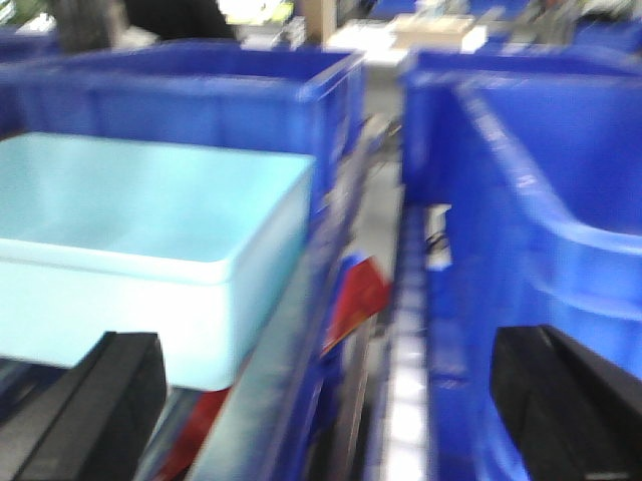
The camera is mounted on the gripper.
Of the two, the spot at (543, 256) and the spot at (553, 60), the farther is the spot at (553, 60).
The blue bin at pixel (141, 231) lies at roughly 56.0 centimetres from the camera.
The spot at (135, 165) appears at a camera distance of 54.6 centimetres.
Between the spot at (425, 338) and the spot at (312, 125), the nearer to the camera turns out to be the spot at (425, 338).
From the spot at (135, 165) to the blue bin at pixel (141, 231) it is 7.5 centimetres.
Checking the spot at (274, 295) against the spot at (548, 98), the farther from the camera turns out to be the spot at (548, 98).
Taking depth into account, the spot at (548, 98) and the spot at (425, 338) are 33.6 centimetres apart.
